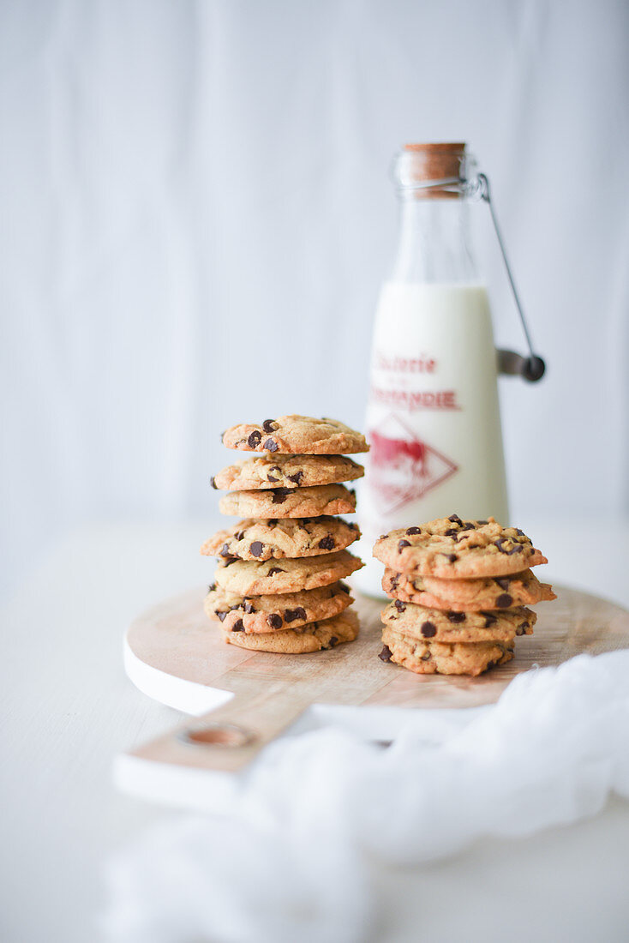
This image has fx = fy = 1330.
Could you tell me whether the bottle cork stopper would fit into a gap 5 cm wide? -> Yep.
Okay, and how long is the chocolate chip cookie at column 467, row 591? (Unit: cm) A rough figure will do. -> 7
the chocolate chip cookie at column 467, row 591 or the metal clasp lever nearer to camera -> chocolate chip cookie
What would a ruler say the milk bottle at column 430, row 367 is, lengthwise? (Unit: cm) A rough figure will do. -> 22
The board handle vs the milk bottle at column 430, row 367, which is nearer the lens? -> board handle
